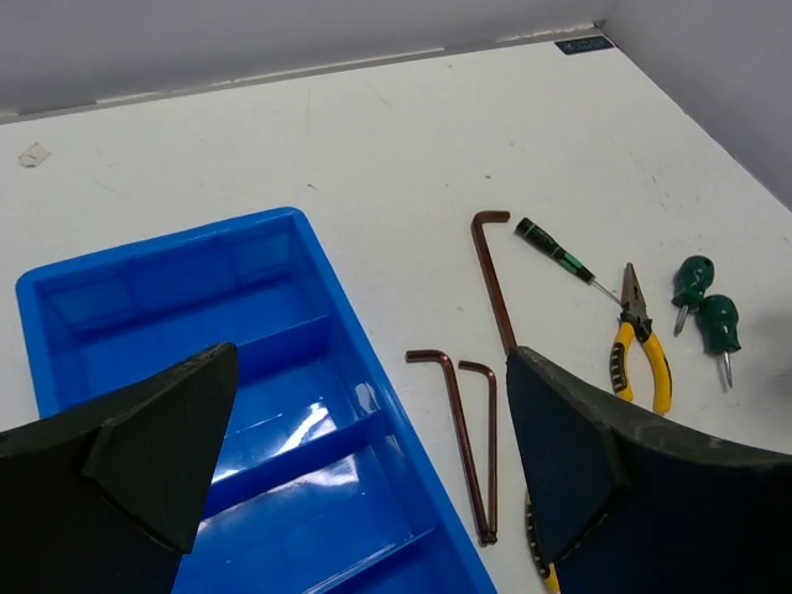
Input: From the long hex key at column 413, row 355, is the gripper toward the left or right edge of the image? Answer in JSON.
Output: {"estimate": "left"}
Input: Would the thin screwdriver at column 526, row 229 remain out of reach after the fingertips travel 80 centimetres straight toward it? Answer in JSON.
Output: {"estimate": false}
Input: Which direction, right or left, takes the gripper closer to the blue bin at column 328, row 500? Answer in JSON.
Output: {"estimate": "left"}
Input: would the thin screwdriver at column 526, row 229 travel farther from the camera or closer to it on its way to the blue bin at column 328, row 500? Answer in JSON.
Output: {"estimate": "closer"}
